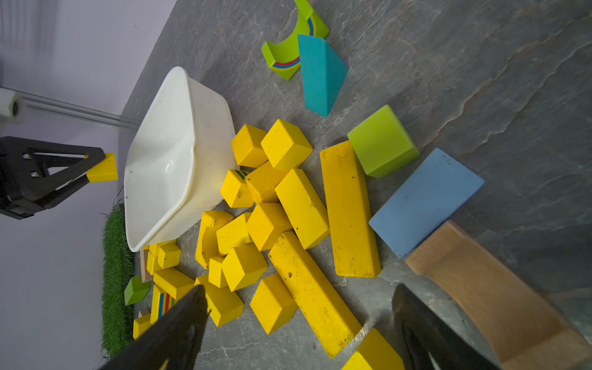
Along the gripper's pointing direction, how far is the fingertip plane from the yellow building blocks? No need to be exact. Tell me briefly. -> 3 inches more.
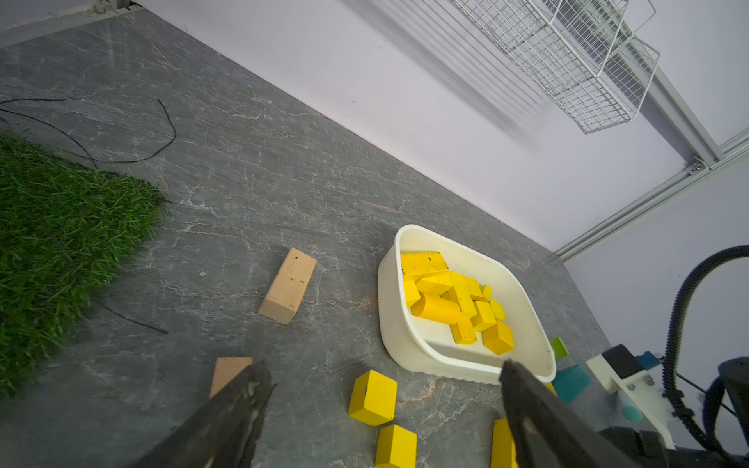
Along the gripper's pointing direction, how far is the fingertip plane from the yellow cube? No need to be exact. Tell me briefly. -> 3 inches more.
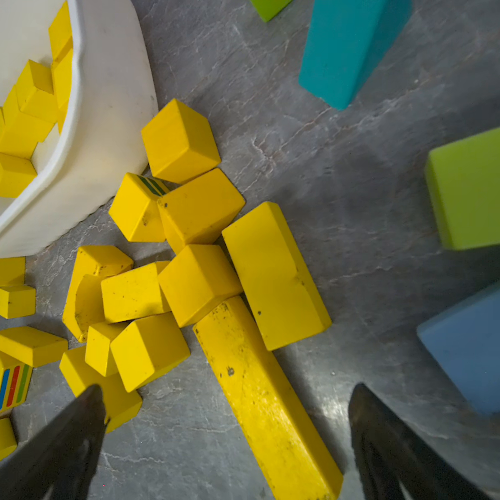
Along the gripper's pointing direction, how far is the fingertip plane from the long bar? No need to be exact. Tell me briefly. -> 1 inch more.
